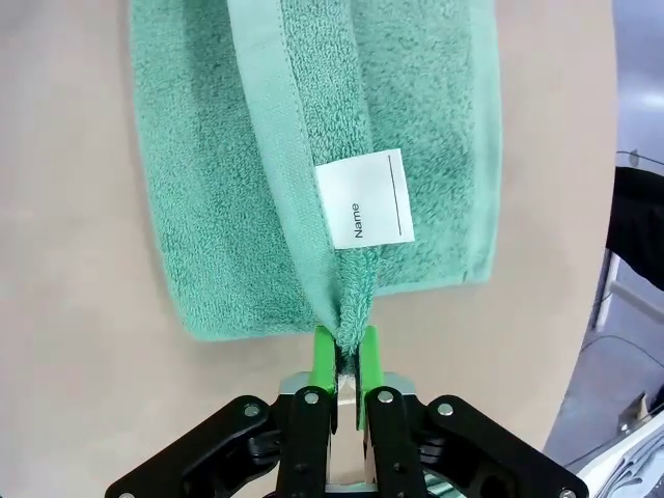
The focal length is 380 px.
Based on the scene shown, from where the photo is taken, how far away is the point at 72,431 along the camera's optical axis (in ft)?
0.670

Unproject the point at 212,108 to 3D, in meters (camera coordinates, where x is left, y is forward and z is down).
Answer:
(0.056, 0.157, -0.068)

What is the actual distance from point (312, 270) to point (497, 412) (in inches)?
9.10

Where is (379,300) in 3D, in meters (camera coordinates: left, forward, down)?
(-0.025, 0.209, 0.025)

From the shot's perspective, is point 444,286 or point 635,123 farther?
point 635,123

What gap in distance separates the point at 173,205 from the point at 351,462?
21.5 centimetres

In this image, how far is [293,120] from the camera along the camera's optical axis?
128 mm

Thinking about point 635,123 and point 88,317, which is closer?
point 88,317

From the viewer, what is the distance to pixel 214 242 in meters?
0.179

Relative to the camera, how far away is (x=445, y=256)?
20.7cm

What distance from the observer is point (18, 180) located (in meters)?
0.146

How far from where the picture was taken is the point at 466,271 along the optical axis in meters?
0.213

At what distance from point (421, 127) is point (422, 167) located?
2.1cm

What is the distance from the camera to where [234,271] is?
186mm

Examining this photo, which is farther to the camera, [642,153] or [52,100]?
[642,153]

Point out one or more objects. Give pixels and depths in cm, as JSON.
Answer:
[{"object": "white tag", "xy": [363, 199], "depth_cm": 12.8}]

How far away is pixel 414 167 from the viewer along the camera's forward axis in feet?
0.607

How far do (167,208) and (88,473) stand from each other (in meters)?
0.239
